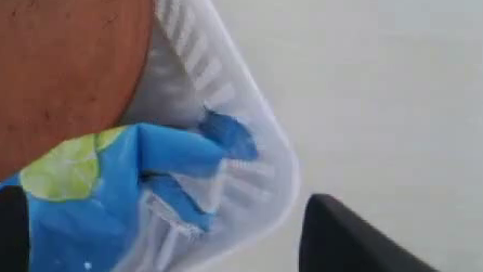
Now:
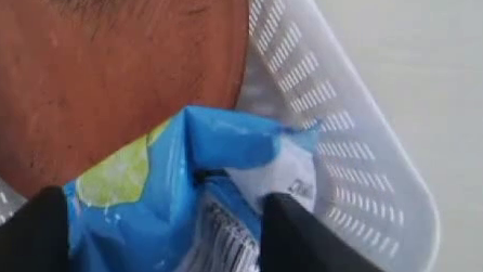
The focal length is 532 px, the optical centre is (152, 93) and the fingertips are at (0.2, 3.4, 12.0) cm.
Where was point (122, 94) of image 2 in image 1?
[40, 67]
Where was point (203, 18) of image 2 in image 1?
[114, 0]
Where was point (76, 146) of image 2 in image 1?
out of view
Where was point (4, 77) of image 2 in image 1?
out of view
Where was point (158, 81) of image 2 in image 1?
[73, 55]
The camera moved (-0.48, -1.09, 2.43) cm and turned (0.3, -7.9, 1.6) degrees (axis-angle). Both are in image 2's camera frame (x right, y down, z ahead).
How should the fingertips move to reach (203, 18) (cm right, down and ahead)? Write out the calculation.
Same point in image 1: (114, 0)
Lens distortion: small
Corrected for the turn = (114, 0) rotated by (-0.3, 7.9, -1.6) degrees = (185, 3)
Disparity in x = 185 − 203 = -18 px
Pixels from centre = 185 − 152 = 33 px
Depth = (focal length × move right − pixels from centre × move ahead) / disparity = (532 × (-0.48) − 33 × 2.43) / (-18) = (-255.36 − 80.19) / (-18) = -335.55 / (-18) = 18.6 cm
Right of the camera = (x − centre x) × depth / focal length = (203 − 152) × 18.6 / 532 = 1.8 cm
Down from the camera = (y − centre y) × depth / focal length = (18 − 93) × 18.6 / 532 = -2.6 cm
Offset = (right, down, depth) − fingertips = (1.8, -2.6, 18.6) − (0.2, 3.4, 12.0) = (1.6, -6.0, 6.6) cm
Between the fingers? no
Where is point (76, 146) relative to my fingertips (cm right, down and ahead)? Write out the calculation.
Same point in image 1: out of view, so can't triangulate
Depth ≈ 21.6 cm
Right of the camera = (x − centre x) × depth / focal length = (76 − 152) × 21.6 / 532 = -3.1 cm
Down from the camera = (y − centre y) × depth / focal length = (146 − 93) × 21.6 / 532 = 2.2 cm
Offset = (right, down, depth) − fingertips = (-3.1, 2.2, 21.6) − (0.2, 3.4, 12.0) = (-3.3, -1.2, 9.6) cm
Between the fingers? no
